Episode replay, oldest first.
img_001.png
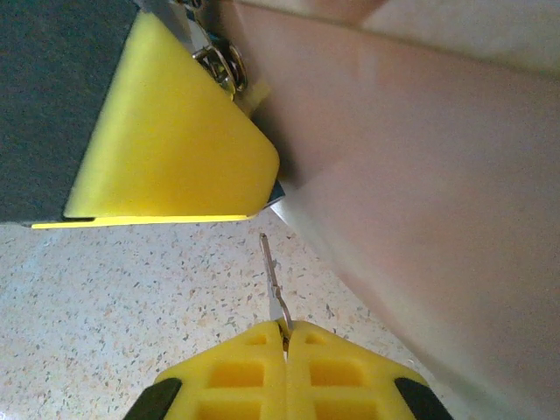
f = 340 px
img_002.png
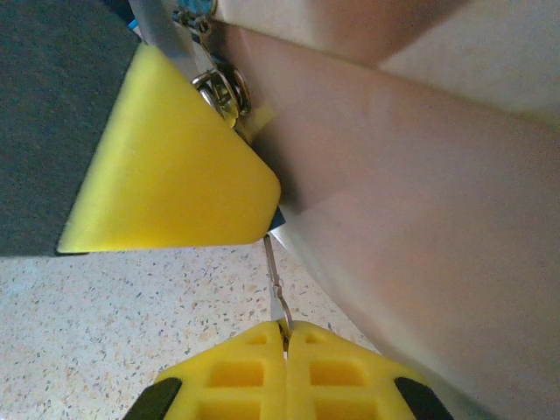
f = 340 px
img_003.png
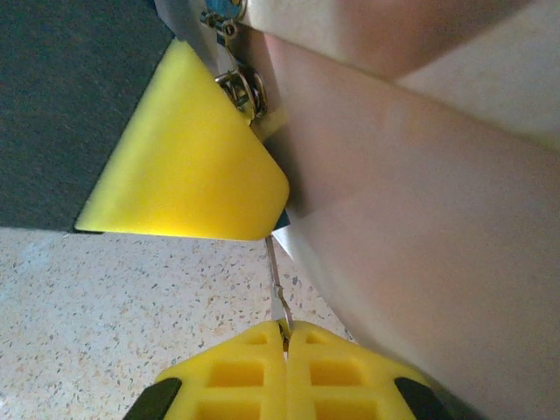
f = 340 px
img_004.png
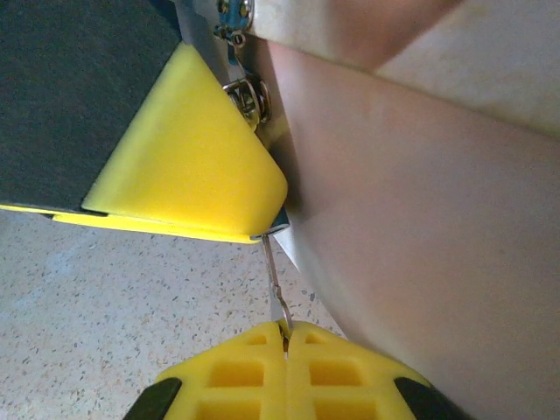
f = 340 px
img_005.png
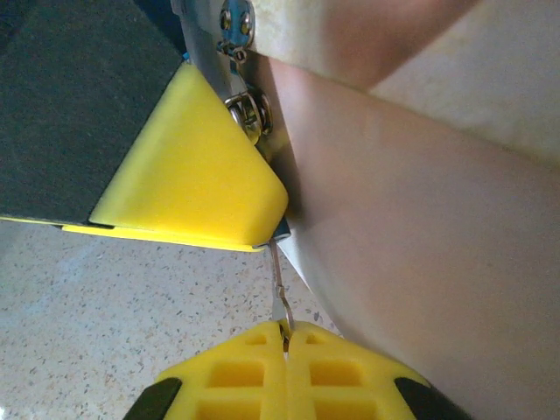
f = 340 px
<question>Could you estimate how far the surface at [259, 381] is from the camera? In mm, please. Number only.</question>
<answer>71</answer>
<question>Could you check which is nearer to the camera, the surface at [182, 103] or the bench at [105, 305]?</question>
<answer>surface at [182, 103]</answer>
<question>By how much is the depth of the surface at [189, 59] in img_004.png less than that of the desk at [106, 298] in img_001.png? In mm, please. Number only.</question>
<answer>158</answer>
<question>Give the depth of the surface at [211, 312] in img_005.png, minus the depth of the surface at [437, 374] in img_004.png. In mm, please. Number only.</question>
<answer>152</answer>
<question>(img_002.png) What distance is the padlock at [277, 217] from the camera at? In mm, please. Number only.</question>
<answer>82</answer>
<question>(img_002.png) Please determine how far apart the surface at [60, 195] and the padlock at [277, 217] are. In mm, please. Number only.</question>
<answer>45</answer>
